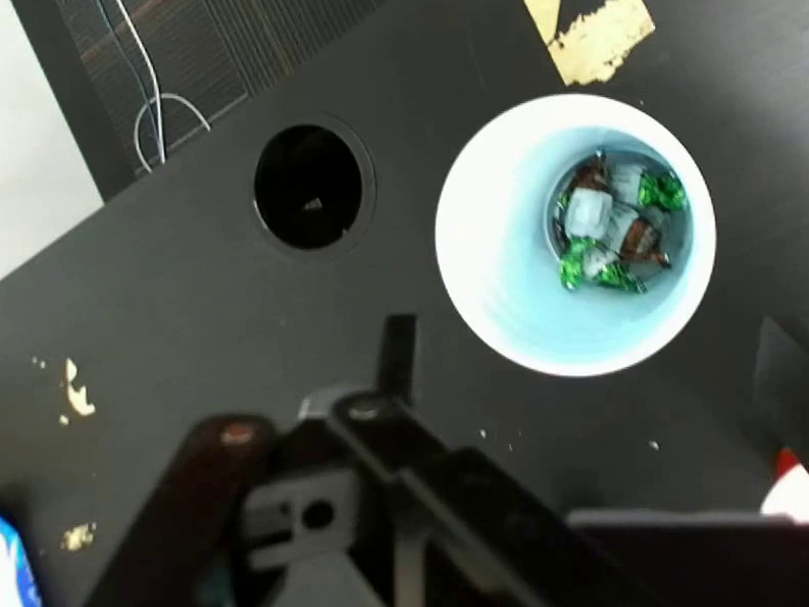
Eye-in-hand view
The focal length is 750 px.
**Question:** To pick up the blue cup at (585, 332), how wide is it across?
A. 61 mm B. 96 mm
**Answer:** B

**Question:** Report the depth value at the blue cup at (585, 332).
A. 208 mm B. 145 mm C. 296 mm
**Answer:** C

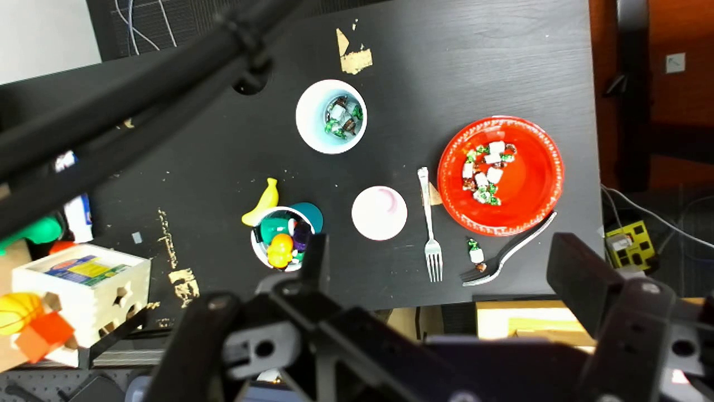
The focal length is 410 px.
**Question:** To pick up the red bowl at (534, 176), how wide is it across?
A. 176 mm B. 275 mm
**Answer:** A

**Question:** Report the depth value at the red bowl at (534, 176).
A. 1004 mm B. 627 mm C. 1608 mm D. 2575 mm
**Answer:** B

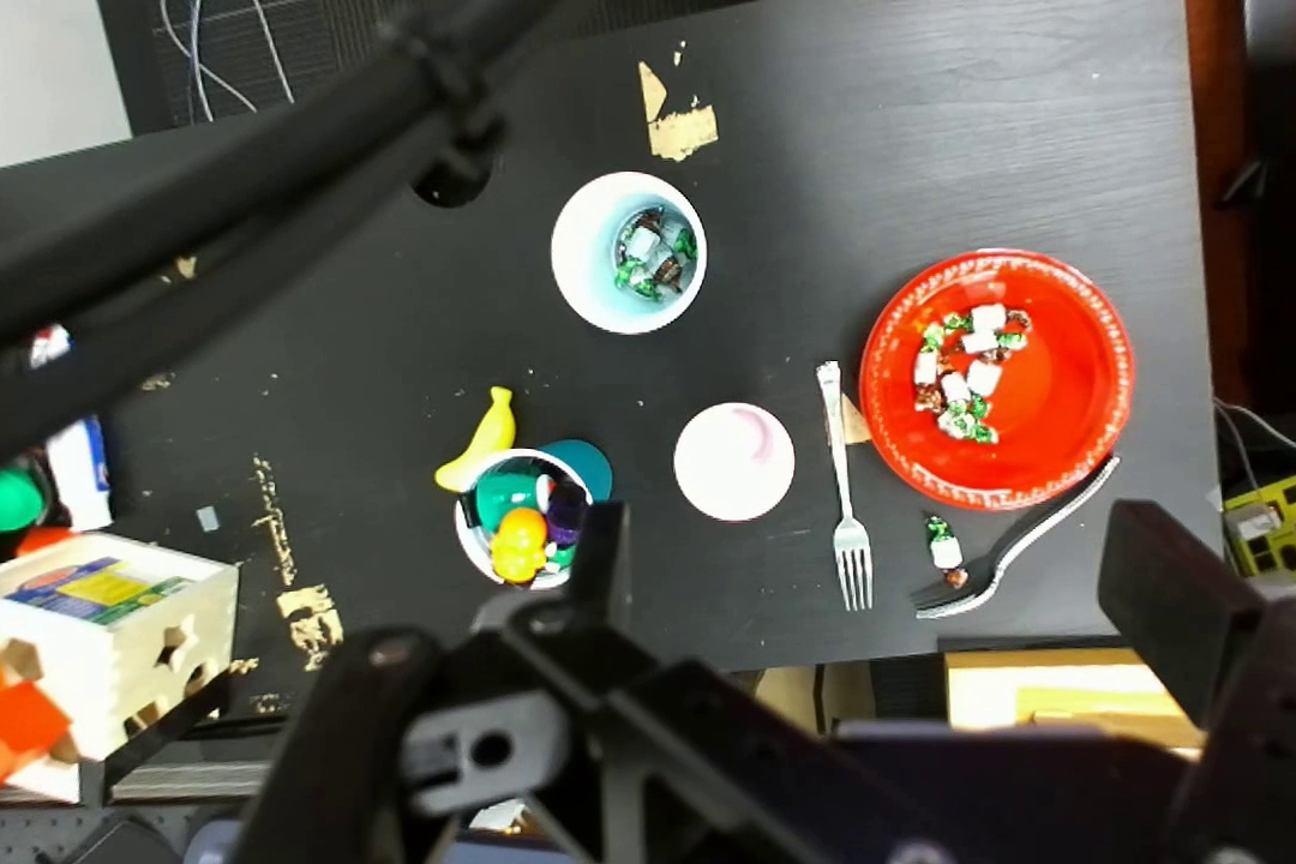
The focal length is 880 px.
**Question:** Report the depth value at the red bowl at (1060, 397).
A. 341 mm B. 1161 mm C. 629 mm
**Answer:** C

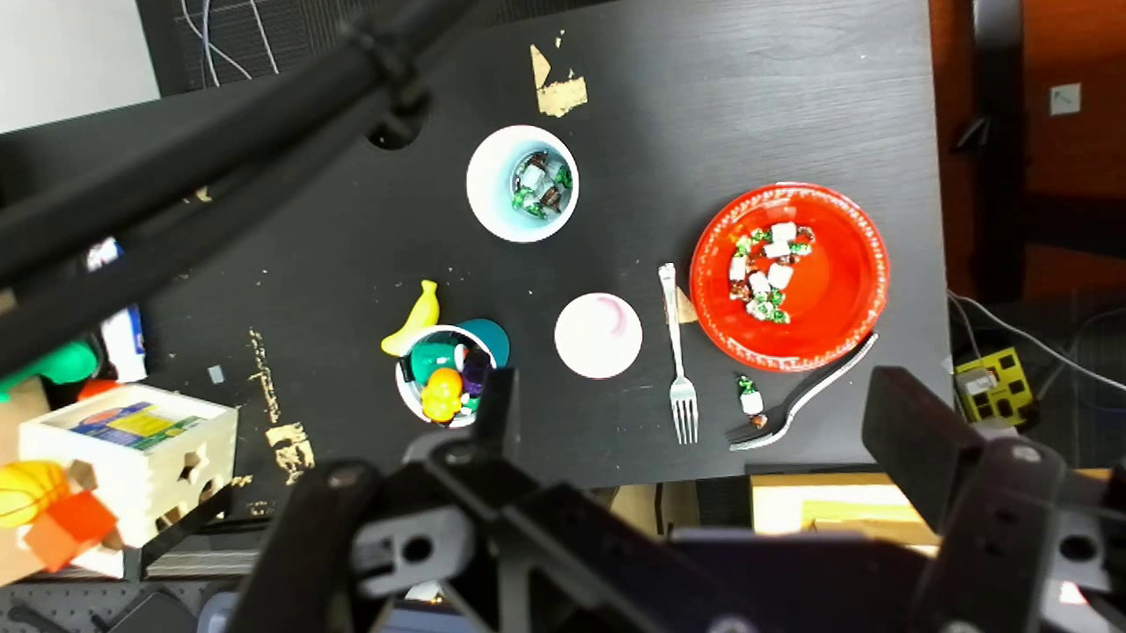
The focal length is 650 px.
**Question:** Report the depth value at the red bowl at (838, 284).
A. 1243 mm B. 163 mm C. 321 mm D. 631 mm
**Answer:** D

